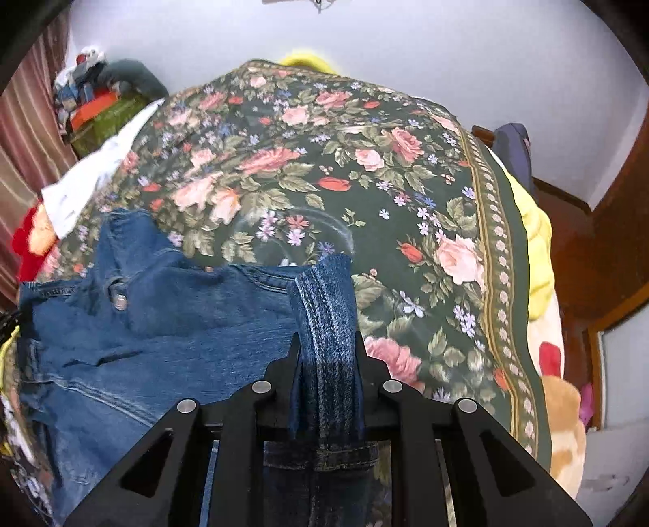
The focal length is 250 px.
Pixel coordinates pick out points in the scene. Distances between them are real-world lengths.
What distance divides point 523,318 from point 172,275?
0.306 m

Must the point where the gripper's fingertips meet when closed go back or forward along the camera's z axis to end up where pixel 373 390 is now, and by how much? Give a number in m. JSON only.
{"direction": "back", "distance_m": 0.050}

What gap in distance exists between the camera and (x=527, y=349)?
17.2 centimetres

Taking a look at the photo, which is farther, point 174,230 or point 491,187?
point 491,187

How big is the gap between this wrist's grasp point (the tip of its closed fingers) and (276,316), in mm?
36

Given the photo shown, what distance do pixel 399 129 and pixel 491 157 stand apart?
0.172 m

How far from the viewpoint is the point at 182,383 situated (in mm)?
134

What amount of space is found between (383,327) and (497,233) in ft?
0.583

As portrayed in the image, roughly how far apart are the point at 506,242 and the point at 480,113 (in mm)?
1230

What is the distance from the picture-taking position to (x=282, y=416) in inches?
2.62

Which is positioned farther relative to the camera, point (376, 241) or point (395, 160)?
point (395, 160)

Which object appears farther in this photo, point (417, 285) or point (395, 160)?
point (395, 160)

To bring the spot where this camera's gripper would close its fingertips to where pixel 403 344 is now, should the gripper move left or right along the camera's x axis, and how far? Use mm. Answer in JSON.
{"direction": "right", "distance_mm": 48}

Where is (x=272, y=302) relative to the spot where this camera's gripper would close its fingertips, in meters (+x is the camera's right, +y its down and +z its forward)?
(-0.033, -0.019, 0.015)

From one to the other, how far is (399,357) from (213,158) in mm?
404

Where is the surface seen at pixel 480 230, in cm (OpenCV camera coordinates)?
(16.2, -4.6, 22.5)

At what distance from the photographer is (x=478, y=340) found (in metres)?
0.167

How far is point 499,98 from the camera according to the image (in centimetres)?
79.5

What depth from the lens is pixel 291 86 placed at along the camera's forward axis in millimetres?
395

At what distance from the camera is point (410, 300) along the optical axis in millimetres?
170

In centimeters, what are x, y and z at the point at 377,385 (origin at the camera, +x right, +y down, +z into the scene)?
(1.8, 4.0, 8.2)

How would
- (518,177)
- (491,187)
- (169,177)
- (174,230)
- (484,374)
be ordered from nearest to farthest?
(484,374), (174,230), (491,187), (169,177), (518,177)

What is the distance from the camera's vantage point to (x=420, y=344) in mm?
148

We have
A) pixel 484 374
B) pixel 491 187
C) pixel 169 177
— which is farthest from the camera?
pixel 169 177

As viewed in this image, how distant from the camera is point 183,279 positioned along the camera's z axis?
149 mm

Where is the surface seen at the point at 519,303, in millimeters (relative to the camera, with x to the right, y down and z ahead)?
(189, 29, 190)

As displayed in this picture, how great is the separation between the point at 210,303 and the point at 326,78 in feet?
1.693
